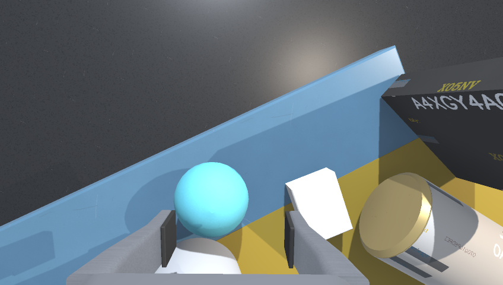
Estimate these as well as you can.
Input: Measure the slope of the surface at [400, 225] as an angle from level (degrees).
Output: 90 degrees
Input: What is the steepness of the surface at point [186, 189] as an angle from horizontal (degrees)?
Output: 51 degrees
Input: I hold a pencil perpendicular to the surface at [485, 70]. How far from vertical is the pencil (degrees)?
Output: 90 degrees
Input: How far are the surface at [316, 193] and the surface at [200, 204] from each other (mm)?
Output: 100 mm
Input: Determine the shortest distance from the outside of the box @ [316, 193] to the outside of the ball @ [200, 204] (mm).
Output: 37 mm
